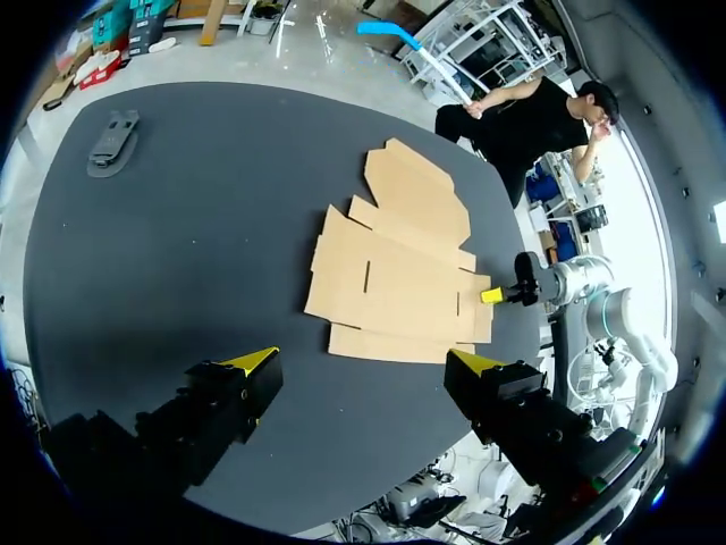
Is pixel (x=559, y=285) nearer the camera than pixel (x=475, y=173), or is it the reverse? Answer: pixel (x=559, y=285)
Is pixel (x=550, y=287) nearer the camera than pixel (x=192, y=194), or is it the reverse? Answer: pixel (x=192, y=194)
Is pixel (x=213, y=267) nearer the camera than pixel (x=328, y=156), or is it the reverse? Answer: pixel (x=213, y=267)
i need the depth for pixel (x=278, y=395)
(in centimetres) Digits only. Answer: 22.0
